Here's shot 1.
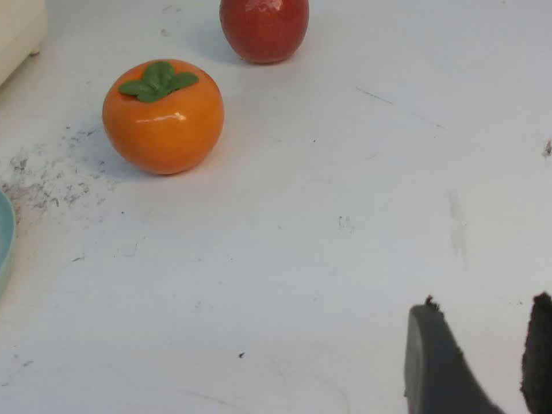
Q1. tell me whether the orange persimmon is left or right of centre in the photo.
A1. Left

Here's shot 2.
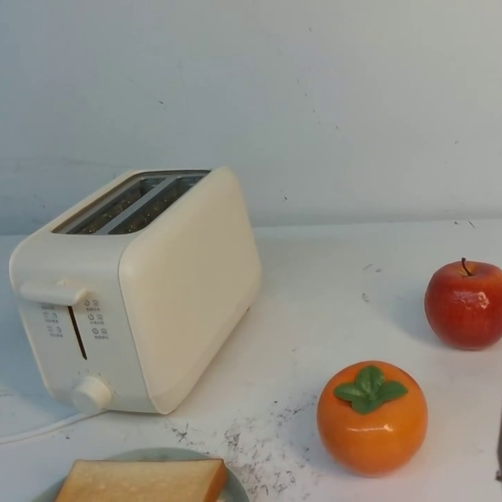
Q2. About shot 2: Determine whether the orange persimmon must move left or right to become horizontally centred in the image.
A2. Left

